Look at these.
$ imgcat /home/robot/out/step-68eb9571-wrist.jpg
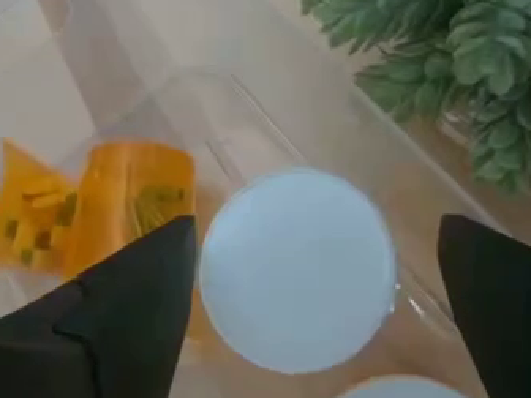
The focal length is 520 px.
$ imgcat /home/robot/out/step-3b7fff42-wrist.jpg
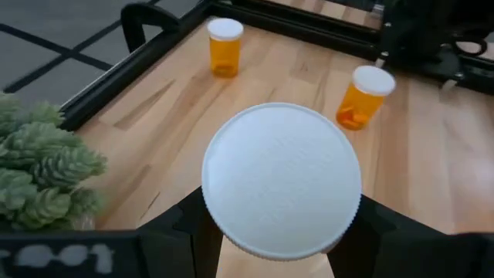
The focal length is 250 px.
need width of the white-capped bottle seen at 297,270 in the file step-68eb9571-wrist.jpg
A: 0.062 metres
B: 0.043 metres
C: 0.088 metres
B: 0.043 metres
